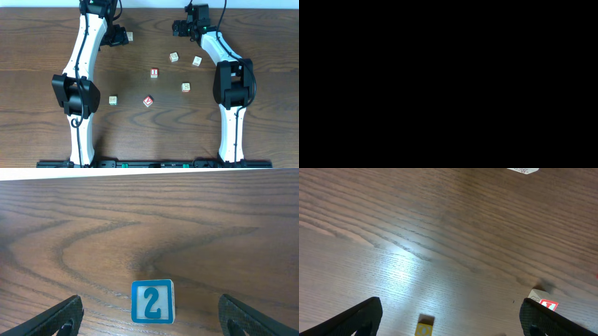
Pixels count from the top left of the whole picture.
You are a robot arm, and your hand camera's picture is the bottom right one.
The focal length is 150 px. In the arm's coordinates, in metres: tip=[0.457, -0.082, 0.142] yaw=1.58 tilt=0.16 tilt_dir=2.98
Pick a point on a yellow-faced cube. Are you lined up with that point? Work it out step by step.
Yellow-faced cube: at (425, 325)
Where the gripper would land: (446, 245)
Gap right in the picture: about -0.038 m
Gap up in the picture: about -0.158 m
Picture right, in the arm's axes = (cos(yaw), sin(yaw)) = (cos(1.58), sin(1.58)) = (-0.009, 1.000)
Picture up, in the arm's axes = (-sin(yaw), cos(yaw)) = (-1.000, -0.009)
Move = gap right * picture right + gap up * picture up = -0.038 * (-0.009, 1.000) + (-0.158) * (-1.000, -0.009) = (0.158, -0.037) m
Target = tip + move = (0.457, -0.082) + (0.158, -0.037) = (0.615, -0.119) m
Distance to move = sqrt(0.158^2 + (-0.037)^2) = 0.162 m
Lined up (within 0.02 m)? 0.162 >= 0.02, so no
